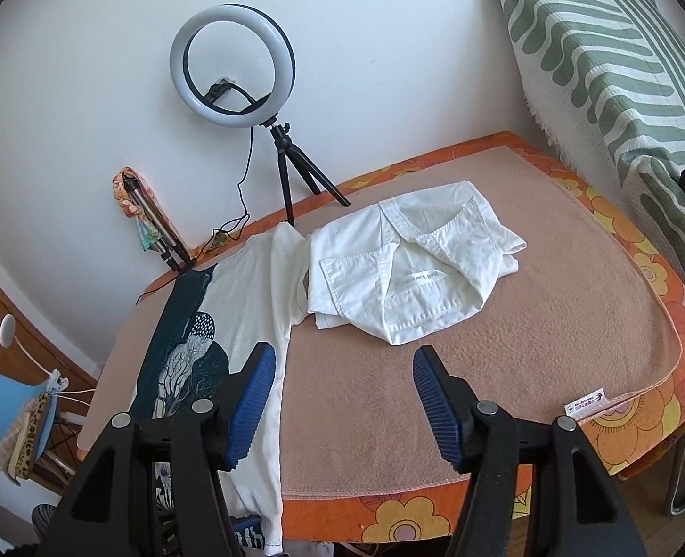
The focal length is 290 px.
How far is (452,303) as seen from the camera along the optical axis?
0.277m

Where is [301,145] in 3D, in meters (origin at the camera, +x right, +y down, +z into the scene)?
(-0.089, -0.291, 0.588)

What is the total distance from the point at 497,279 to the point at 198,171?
2.184 feet

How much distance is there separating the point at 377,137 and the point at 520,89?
36.8cm

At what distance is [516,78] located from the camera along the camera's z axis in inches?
17.49

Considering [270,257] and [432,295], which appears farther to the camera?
[270,257]

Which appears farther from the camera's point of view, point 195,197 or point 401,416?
point 195,197

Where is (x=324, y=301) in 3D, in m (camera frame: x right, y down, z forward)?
(-0.020, 0.026, 0.329)

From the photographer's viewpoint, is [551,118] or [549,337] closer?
[549,337]

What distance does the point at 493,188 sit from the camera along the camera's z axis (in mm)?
407

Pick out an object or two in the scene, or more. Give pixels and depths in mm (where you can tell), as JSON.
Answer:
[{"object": "blanket-covered table", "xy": [551, 336], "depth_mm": 221}, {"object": "white T-shirt", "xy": [255, 299], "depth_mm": 452}, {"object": "tripod", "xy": [233, 68], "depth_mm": 451}, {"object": "folded white shirt", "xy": [411, 280], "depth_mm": 308}, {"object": "green-striped cushion", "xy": [598, 49]}]

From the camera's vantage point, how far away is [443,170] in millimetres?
503

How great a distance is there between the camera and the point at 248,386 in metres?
0.086

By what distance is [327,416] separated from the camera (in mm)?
270

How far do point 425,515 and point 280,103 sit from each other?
57.3cm

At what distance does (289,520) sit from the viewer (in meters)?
0.199

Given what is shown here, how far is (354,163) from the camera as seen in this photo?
24.43 inches

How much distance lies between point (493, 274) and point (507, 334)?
6.2 cm
